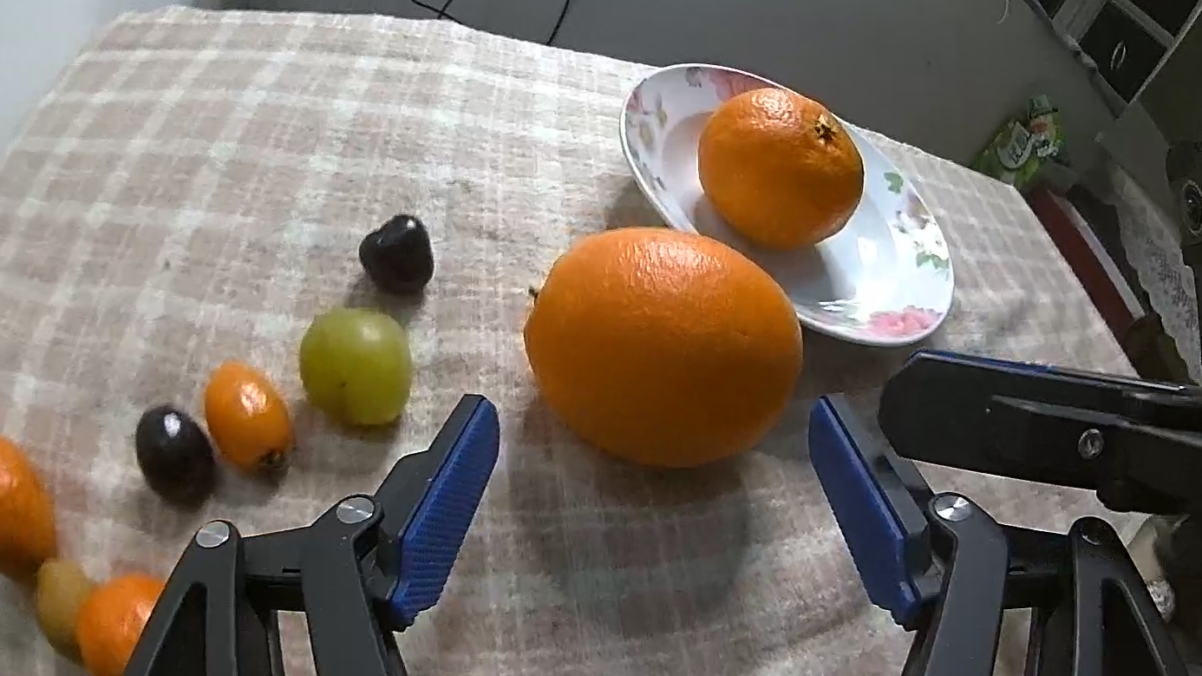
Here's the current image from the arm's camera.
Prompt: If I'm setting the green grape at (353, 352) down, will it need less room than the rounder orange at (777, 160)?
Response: yes

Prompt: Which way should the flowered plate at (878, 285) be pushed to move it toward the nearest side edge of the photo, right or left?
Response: right

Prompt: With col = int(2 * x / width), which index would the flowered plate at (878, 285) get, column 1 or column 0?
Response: column 1

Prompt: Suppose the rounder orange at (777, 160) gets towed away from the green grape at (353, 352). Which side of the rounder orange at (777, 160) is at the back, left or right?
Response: left

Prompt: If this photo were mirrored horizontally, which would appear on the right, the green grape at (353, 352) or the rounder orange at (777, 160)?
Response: the green grape

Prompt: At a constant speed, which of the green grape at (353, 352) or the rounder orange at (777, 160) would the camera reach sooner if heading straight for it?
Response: the green grape

